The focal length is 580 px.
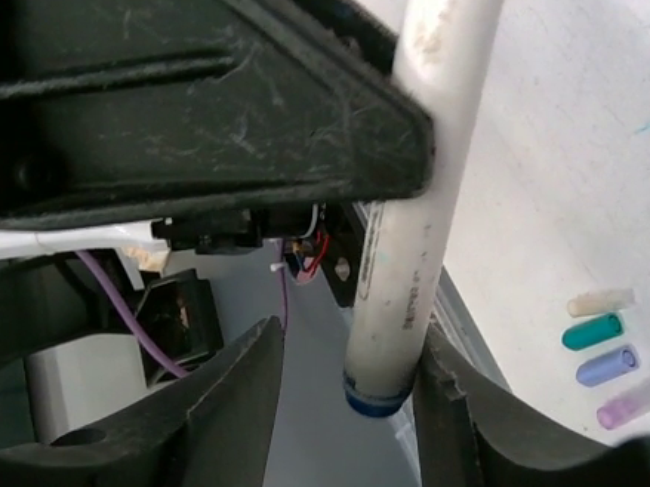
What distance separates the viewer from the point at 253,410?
11.3 cm

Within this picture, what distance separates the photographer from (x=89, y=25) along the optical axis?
103 millimetres

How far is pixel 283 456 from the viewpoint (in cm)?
67.1

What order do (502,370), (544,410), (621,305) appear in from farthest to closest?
(502,370), (544,410), (621,305)

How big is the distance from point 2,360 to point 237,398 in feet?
6.992

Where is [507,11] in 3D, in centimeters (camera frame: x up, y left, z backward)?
(13.4, -10.5, -33.1)

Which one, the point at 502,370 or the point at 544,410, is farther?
the point at 502,370

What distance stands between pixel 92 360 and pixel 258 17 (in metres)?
2.406

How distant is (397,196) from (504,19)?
0.284 m

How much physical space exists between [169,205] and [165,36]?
28 millimetres

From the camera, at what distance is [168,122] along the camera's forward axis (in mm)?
104

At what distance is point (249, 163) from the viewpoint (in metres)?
0.101

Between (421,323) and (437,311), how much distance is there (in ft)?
1.026

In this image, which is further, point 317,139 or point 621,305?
point 621,305

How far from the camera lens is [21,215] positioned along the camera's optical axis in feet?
0.359

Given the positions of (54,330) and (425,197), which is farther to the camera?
(54,330)

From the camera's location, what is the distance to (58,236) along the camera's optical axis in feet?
1.358

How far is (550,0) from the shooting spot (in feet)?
1.000

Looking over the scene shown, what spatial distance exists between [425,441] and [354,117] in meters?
0.063

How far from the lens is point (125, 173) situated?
0.367 ft

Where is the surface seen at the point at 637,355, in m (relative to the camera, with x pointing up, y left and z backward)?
(-0.056, -0.155, -0.273)

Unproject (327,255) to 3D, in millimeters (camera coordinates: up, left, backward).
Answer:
(-11, -3, -521)

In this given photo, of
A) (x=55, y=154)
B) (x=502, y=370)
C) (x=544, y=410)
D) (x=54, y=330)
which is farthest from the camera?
(x=54, y=330)
